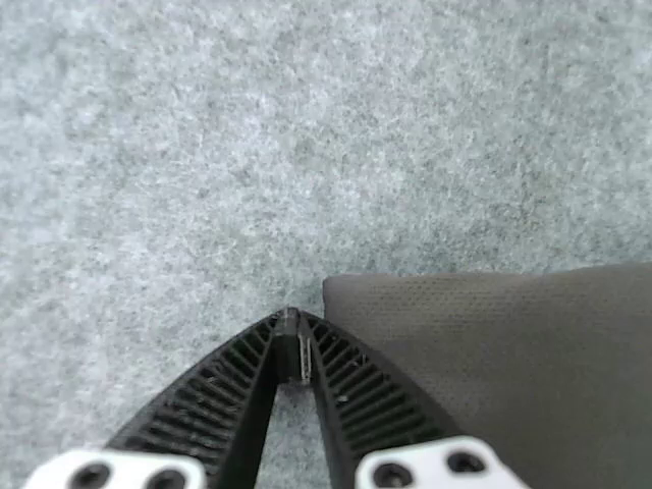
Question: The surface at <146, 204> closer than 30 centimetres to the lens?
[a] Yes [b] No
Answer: a

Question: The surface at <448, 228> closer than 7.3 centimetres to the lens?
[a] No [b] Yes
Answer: a

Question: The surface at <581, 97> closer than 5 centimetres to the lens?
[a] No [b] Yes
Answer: a

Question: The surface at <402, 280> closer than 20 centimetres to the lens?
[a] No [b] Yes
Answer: b

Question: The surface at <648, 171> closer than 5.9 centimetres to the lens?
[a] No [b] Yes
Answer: a

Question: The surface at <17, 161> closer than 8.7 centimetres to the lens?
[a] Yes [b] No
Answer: b

